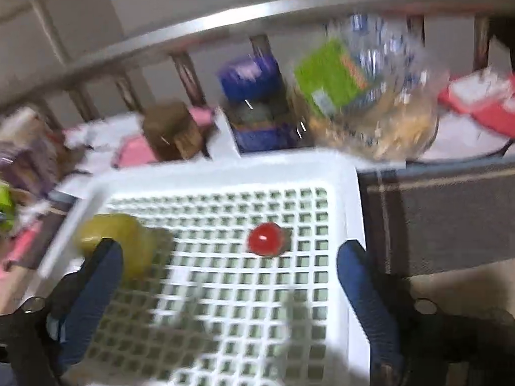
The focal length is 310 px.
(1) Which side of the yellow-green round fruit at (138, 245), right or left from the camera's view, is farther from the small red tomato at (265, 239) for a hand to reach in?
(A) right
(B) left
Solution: B
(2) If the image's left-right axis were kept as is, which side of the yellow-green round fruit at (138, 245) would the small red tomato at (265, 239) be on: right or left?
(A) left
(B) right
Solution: B
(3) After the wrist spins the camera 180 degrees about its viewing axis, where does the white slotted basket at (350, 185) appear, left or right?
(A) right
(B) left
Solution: B
